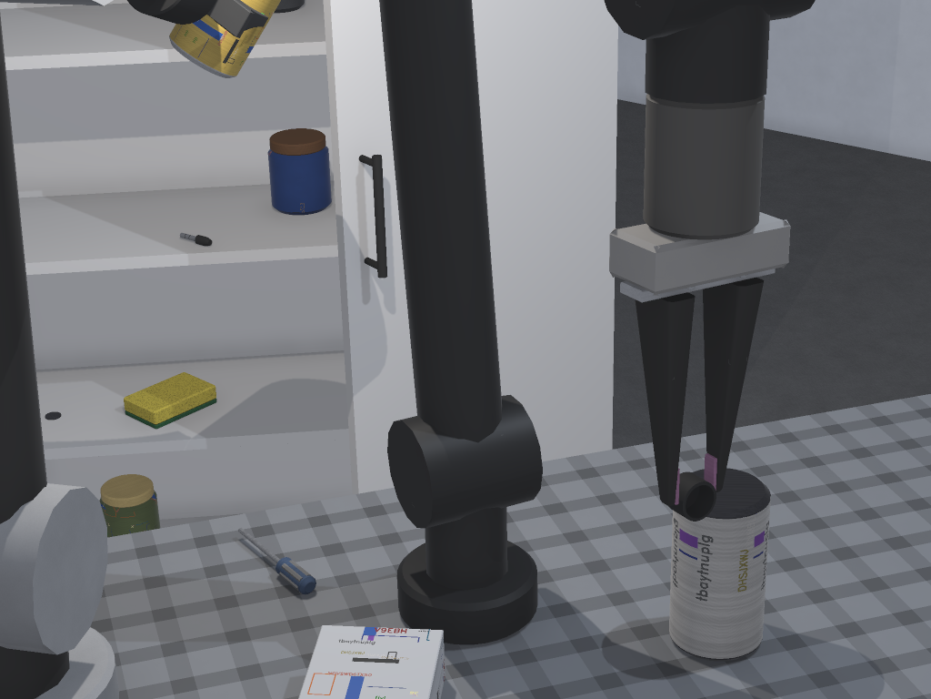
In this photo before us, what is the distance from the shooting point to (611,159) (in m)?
2.111

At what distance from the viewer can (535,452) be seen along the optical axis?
1.184 meters

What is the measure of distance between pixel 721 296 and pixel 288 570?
518 mm

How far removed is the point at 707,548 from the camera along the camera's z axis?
114.8 cm

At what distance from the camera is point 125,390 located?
2373mm

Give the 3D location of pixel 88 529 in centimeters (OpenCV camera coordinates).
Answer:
(-24.6, 11.7, 111.0)

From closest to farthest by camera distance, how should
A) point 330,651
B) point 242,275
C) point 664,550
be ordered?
point 330,651 < point 664,550 < point 242,275

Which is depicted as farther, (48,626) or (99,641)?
(99,641)

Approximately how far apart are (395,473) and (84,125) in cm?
124.3

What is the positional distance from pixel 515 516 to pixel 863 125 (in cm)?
295.6

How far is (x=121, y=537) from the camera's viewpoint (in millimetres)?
1360

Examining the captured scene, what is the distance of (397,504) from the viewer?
1397 mm

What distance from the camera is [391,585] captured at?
4.221 feet

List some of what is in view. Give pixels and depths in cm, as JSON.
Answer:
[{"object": "cap", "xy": [695, 497], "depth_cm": 92.6}, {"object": "screwdriver", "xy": [286, 568], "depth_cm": 128.6}]

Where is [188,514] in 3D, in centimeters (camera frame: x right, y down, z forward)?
(-41.7, 24.8, 256.3)

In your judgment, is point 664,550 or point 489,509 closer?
point 489,509

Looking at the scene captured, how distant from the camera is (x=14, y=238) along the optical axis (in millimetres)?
1019

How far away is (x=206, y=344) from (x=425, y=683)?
1.405 metres
